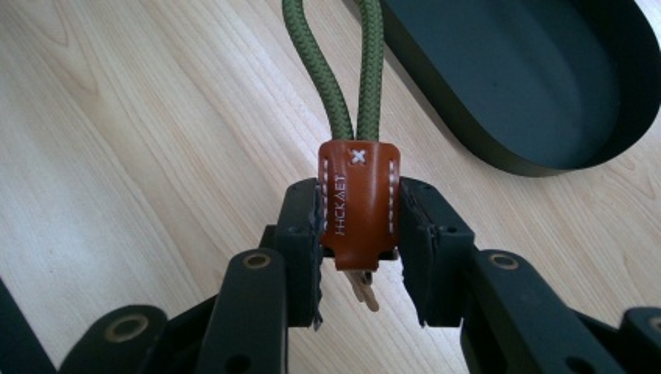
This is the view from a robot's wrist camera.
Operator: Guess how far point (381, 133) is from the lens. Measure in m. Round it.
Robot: Approximately 0.23 m.
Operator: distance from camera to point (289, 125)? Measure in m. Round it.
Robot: Approximately 0.23 m.
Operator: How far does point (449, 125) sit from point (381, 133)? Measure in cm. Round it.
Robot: Approximately 5 cm.
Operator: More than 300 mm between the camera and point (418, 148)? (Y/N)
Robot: N.
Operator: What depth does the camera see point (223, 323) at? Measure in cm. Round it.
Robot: Approximately 5 cm.
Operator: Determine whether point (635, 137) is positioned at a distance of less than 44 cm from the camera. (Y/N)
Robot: Y.
